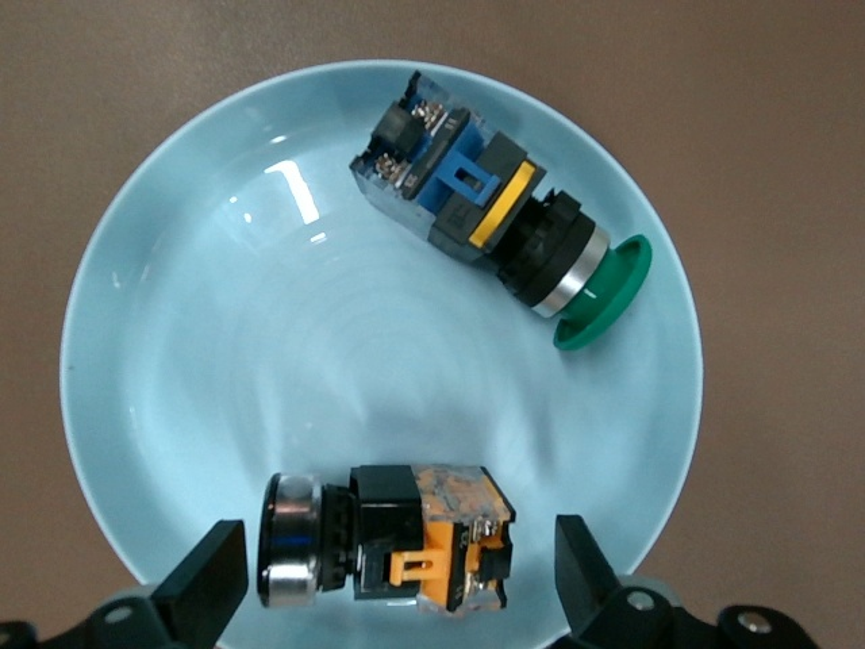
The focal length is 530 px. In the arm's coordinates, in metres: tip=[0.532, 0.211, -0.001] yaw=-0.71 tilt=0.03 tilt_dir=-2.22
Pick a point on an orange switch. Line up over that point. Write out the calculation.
Orange switch: pixel (385, 542)
Going straight down, the gripper lands at: (403, 528)
Error right in the image ~ -0.003 m
Error up in the image ~ 0.010 m (measured in the arm's xy plane; from this camera angle, the point appears below the landing spot)
Image right, in the arm's axes = (cos(yaw), sin(yaw)) = (cos(-0.71), sin(-0.71)) = (0.758, -0.652)
Image up, in the arm's axes = (-sin(yaw), cos(yaw)) = (0.652, 0.758)
Move = error right * image right + error up * image up = -0.003 * (0.758, -0.652) + 0.010 * (0.652, 0.758) = (0.004, 0.010) m
New position = tip + move = (0.532, 0.211) + (0.004, 0.010) = (0.536, 0.221) m
Length of the move = sqrt(0.004**2 + 0.010**2) = 0.011 m
Lined up before the move (within 0.02 m)? 0.011 < 0.02, so yes
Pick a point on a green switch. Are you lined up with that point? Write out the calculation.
Green switch: pixel (500, 218)
Going straight down, the gripper lands at: (403, 528)
Error right in the image ~ 0.028 m
Error up in the image ~ 0.094 m
Image right, in the arm's axes = (cos(yaw), sin(yaw)) = (cos(-0.71), sin(-0.71)) = (0.758, -0.652)
Image up, in the arm's axes = (-sin(yaw), cos(yaw)) = (0.652, 0.758)
Move = error right * image right + error up * image up = 0.028 * (0.758, -0.652) + 0.094 * (0.652, 0.758) = (0.083, 0.053) m
New position = tip + move = (0.532, 0.211) + (0.083, 0.053) = (0.615, 0.264) m
Length of the move = sqrt(0.083**2 + 0.053**2) = 0.098 m
Lined up (within 0.02 m)? 0.098 >= 0.02, so no
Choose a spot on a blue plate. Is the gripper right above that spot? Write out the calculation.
Blue plate: pixel (164, 352)
Going straight down, the gripper lands at: (403, 528)
Error right in the image ~ -0.075 m
Error up in the image ~ 0.057 m
Image right, in the arm's axes = (cos(yaw), sin(yaw)) = (cos(-0.71), sin(-0.71)) = (0.758, -0.652)
Image up, in the arm's axes = (-sin(yaw), cos(yaw)) = (0.652, 0.758)
Move = error right * image right + error up * image up = -0.075 * (0.758, -0.652) + 0.057 * (0.652, 0.758) = (-0.020, 0.092) m
New position = tip + move = (0.532, 0.211) + (-0.020, 0.092) = (0.512, 0.303) m
Length of the move = sqrt((-0.020)**2 + 0.092**2) = 0.094 m
Lined up (within 0.02 m)? 0.094 >= 0.02, so no
